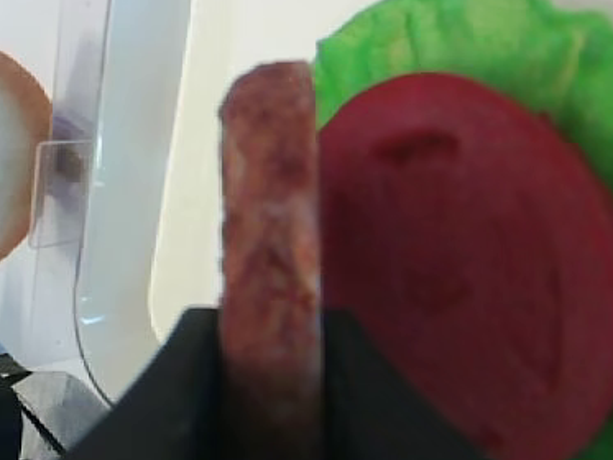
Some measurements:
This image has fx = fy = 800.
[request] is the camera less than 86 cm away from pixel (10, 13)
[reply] yep
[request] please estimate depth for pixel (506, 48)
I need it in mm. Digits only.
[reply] 149
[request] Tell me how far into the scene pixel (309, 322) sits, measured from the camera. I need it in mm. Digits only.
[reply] 98
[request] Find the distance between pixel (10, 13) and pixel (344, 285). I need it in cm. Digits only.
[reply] 25.3
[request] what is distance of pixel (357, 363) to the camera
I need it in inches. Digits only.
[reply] 3.9
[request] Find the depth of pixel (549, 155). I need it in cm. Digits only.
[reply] 13.7
